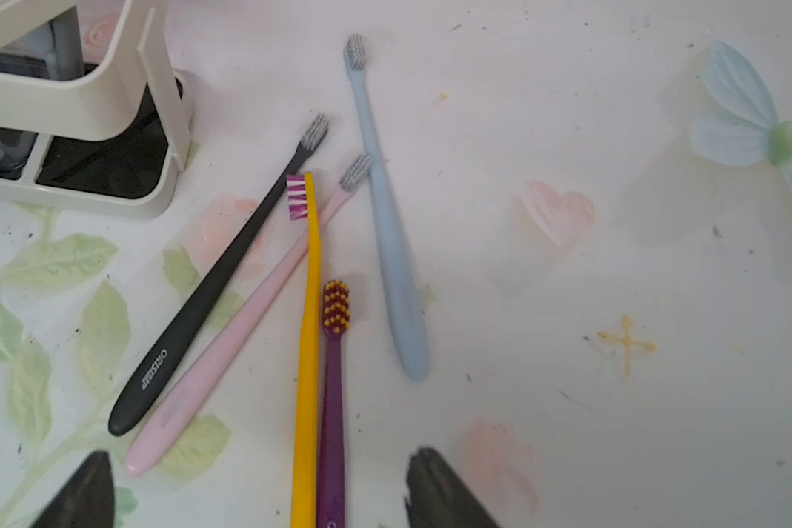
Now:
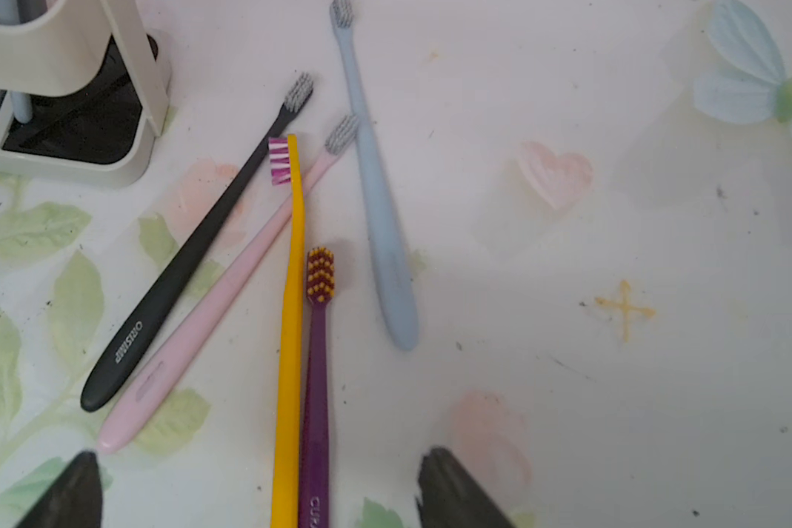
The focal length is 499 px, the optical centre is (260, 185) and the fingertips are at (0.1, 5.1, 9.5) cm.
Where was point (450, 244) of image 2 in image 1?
[459, 278]
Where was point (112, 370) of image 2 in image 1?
[138, 396]
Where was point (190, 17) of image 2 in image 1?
[212, 56]
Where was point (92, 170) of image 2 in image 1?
[120, 204]
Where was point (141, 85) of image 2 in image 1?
[168, 125]
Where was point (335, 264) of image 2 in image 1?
[350, 296]
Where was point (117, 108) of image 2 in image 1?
[144, 144]
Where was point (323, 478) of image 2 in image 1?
[339, 503]
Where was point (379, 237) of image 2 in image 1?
[391, 270]
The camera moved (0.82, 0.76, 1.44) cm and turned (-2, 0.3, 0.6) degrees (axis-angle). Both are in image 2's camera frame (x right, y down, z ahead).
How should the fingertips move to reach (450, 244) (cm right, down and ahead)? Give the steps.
Same point in image 1: (459, 278)
Lens distortion: small, but non-square pixels can throw off triangulation
Depth by eye ≈ 24.5 cm
Right of the camera ≈ 9.4 cm
Down from the camera ≈ 2.7 cm
Offset = (right, down, depth) - fingertips = (9.4, 2.7, 24.5) - (0.1, 5.1, 9.5) = (9.3, -2.4, 15.0) cm
Is that point where the fingertips would close? no
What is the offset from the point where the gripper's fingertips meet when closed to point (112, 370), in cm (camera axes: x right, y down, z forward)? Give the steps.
Same point in image 1: (138, 396)
Lens distortion: small
Without the rotation = (138, 396) rotated by (2, -0.3, -0.6) degrees = (139, 377)
Shift in x = 139 - 112 = 27 px
Pixels from centre = 139 - 260 = -121 px
Depth = (focal length * move right - pixels from centre * move ahead) / shift = (499 * 0.82 - (-121) * 1.44) / 27 = (409.18 - (-174.24)) / 27 = 583.42 / 27 = 21.6 cm
Right of the camera ≈ -6.4 cm
Down from the camera ≈ 7.4 cm
Offset = (right, down, depth) - fingertips = (-6.4, 7.4, 21.6) - (0.1, 5.1, 9.5) = (-6.5, 2.3, 12.1) cm
Is that point where the fingertips would close? no
